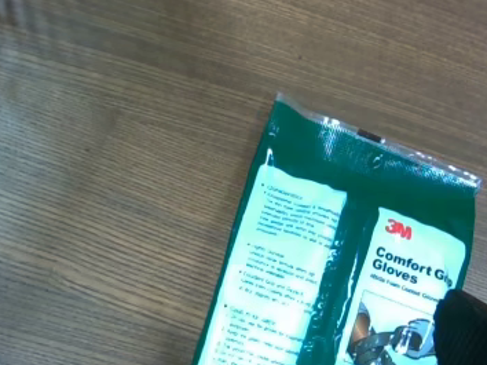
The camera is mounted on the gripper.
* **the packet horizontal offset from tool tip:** Right 8 cm.
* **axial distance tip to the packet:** 13 cm.
